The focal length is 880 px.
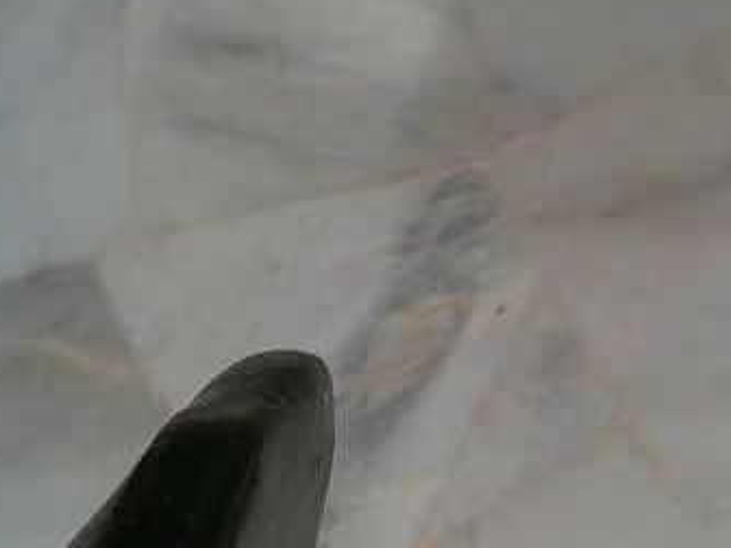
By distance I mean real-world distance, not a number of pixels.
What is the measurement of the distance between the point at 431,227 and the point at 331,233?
0.08 metres

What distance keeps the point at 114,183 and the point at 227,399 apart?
76.0cm

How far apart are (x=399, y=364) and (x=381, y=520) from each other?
0.12m

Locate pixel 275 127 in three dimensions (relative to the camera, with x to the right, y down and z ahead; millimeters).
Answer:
(-80, -129, 803)

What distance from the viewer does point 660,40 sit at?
0.81 meters

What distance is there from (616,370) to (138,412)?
0.39m

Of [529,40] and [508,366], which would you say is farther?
[529,40]

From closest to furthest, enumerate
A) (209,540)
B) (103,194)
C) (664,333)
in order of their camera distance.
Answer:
(209,540)
(664,333)
(103,194)

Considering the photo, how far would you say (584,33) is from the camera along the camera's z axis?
81.6 centimetres

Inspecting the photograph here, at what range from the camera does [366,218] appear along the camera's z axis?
0.76 metres

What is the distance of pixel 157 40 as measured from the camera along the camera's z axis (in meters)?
0.85

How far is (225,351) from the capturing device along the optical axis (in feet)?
2.41

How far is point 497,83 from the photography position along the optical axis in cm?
79.8

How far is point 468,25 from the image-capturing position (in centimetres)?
82.3

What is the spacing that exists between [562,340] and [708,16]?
0.36 m

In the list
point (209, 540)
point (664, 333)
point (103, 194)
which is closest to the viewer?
point (209, 540)

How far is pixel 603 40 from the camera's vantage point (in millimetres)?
813

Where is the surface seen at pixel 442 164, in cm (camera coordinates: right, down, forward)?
(6.6, -9.4, 76.9)

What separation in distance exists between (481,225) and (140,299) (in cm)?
29.2

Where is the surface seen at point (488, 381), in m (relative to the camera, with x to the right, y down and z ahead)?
(0.096, 0.086, 0.698)

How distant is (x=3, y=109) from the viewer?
85.3cm

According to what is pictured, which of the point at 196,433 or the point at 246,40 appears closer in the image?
the point at 196,433
